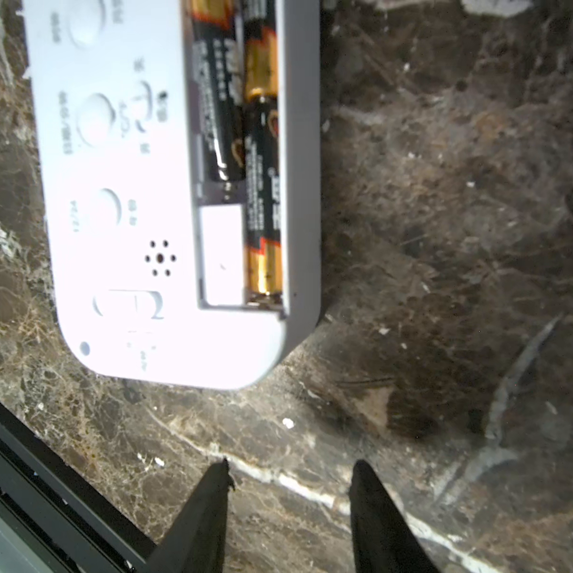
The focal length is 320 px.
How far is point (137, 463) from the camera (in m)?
0.158
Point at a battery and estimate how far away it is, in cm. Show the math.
Pixel: (217, 66)
Edge pixels: (198, 91), (243, 89)
Size in pixels = √((243 − 198)² + (91 − 89)²) = 45 px
True size ≈ 1.1 cm
Distance = focal length × true size / size in pixels = 320 × 1.1 / 45 = 7.8 cm
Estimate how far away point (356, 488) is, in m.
0.084
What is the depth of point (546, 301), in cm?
10.0
